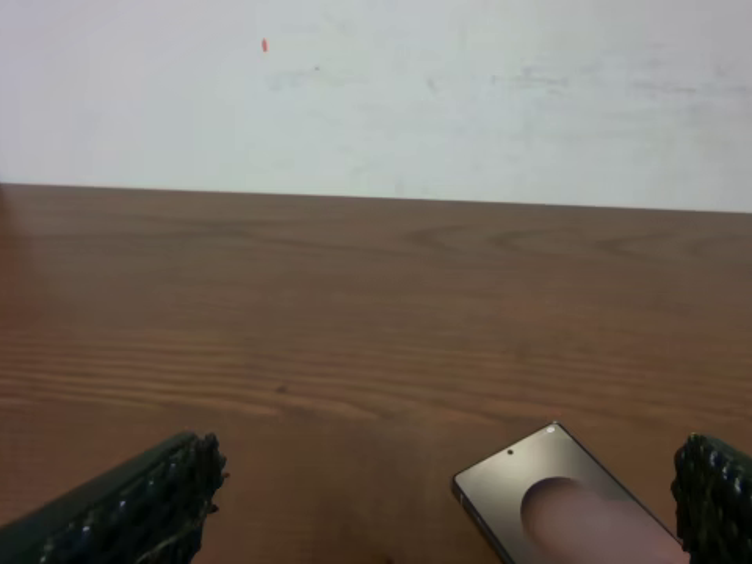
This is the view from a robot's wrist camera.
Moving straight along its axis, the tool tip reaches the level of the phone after 11cm.
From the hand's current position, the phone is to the right.
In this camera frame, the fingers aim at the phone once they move down.
